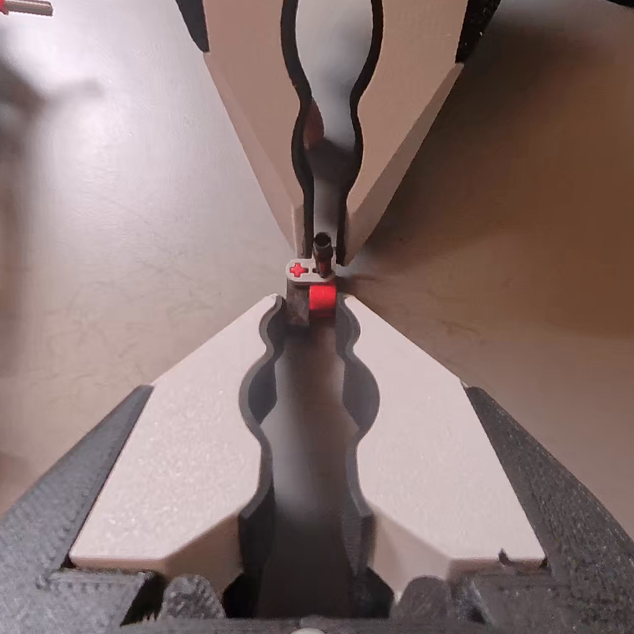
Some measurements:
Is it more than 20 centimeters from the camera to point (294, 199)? no
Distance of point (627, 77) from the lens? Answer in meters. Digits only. 0.185
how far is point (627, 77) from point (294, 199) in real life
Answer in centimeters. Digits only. 14.8
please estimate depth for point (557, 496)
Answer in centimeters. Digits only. 7.2
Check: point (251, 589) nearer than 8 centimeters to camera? no
